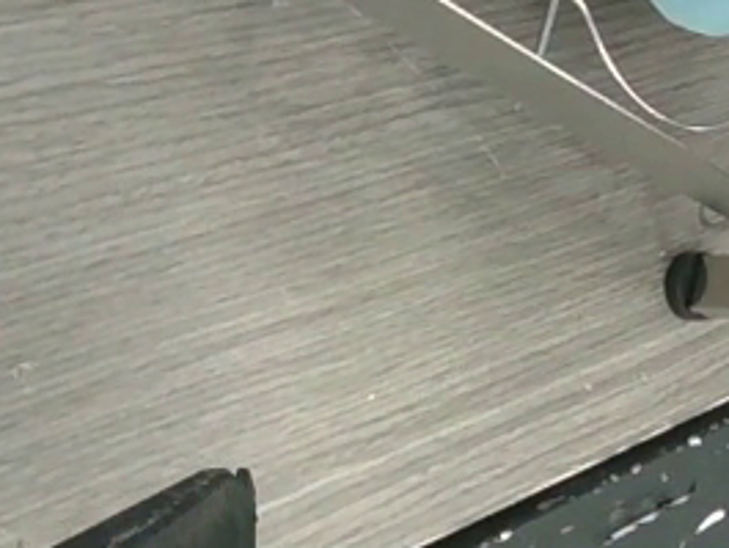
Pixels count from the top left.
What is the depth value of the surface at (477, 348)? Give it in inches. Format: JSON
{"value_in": 14.0}

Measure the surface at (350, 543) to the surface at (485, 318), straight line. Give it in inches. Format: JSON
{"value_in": 3.0}

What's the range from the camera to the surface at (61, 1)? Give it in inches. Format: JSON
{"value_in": 12.0}

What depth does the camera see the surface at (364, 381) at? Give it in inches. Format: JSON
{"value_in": 13.4}

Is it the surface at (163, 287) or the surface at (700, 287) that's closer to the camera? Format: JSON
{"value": "surface at (163, 287)"}

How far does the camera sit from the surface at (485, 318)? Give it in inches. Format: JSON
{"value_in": 14.1}

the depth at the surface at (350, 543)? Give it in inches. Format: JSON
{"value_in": 13.3}

